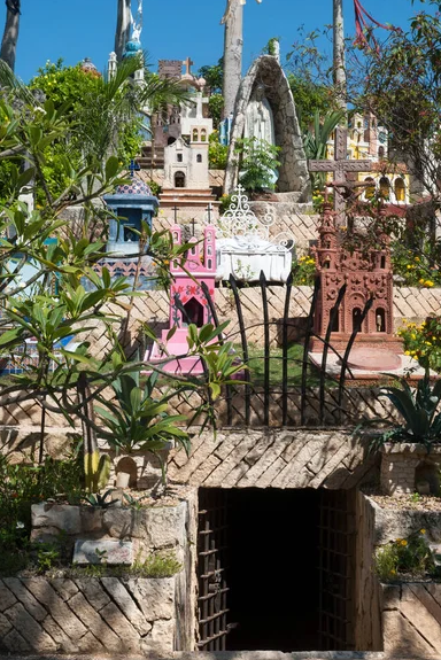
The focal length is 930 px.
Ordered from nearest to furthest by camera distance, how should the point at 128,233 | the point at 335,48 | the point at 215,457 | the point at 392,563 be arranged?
1. the point at 392,563
2. the point at 215,457
3. the point at 128,233
4. the point at 335,48

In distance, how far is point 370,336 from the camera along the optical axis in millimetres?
11440

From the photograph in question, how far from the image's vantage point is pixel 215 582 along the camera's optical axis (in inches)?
370

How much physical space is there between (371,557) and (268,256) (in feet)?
23.2

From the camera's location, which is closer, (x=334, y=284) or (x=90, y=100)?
(x=334, y=284)

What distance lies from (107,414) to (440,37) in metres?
4.42

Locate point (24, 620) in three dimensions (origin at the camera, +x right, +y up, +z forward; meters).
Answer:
(-1.42, -2.10, 6.72)

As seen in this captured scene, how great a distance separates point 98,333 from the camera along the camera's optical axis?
40.0 feet

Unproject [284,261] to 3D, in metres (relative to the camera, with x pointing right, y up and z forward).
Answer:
(0.96, 1.04, 13.94)

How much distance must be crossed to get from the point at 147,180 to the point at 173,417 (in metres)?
13.3

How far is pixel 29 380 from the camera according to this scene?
260 inches

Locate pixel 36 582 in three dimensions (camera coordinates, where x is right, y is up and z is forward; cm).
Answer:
(-133, -183, 671)

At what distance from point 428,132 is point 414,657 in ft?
15.3

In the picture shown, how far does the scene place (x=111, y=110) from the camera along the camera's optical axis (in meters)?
16.5

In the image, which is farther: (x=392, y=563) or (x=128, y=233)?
(x=128, y=233)

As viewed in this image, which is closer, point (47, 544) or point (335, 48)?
point (47, 544)

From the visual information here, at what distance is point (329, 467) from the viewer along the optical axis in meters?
8.68

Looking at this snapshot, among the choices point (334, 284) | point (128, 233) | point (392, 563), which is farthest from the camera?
point (128, 233)

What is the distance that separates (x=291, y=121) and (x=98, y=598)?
14803mm

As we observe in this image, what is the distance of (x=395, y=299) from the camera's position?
1355cm

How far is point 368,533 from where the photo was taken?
7848 mm

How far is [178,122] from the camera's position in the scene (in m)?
23.2

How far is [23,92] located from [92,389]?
8.09 meters
